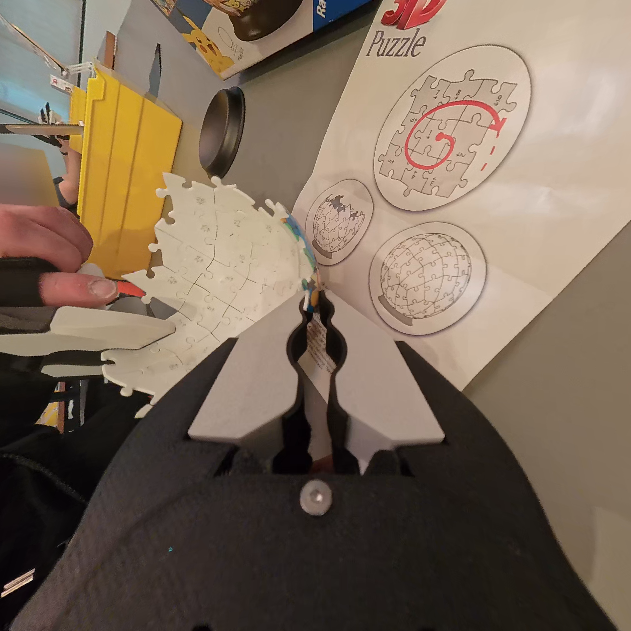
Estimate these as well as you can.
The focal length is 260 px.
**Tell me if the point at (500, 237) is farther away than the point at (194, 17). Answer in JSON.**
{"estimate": false}

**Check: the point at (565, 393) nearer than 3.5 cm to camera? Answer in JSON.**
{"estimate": false}

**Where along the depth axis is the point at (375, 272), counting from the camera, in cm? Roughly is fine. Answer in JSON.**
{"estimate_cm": 13}

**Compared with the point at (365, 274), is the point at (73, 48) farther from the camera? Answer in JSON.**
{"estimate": true}

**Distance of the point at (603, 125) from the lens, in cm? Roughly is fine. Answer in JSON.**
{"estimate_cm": 8}

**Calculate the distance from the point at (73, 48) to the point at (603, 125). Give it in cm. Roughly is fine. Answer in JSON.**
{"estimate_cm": 555}

